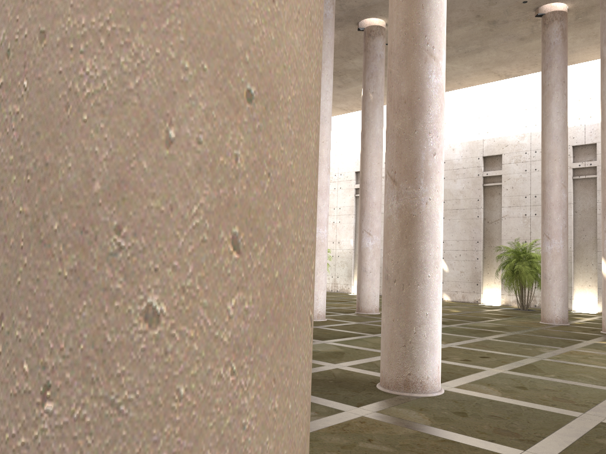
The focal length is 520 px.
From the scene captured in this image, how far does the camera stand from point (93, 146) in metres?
0.81

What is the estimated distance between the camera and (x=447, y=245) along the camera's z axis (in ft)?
89.5

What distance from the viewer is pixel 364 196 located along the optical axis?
1847 cm

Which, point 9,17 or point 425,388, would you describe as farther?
point 425,388

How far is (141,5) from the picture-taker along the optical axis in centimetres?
83

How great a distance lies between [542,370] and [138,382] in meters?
9.15

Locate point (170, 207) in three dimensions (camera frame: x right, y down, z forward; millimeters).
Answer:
(-209, -31, 830)

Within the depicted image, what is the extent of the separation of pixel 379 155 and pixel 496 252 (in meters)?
10.6

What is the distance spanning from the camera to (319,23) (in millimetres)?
1140

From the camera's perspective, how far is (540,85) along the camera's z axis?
24.7 meters

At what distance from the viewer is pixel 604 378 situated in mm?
8228

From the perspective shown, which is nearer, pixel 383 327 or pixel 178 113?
pixel 178 113

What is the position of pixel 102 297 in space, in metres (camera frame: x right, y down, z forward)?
(-0.30, 0.11, 0.79)

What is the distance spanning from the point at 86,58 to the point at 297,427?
29.9 inches

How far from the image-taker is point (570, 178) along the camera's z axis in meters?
23.5

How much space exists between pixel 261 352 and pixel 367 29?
19612mm

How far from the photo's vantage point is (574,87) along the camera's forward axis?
77.6 feet

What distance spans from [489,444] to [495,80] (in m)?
22.6

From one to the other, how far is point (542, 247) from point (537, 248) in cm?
572

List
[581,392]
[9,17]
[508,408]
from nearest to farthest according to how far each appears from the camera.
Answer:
[9,17] < [508,408] < [581,392]

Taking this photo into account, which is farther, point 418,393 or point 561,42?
point 561,42

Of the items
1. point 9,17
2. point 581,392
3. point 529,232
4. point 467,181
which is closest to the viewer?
point 9,17

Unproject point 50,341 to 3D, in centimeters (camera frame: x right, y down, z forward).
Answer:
(-38, 17, 78)
